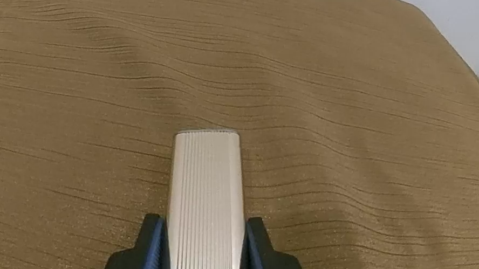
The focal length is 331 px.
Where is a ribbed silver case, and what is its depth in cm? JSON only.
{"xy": [206, 224], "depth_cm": 10.7}
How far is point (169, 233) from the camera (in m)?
0.105
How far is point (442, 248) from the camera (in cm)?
13.7
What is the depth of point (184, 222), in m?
0.107
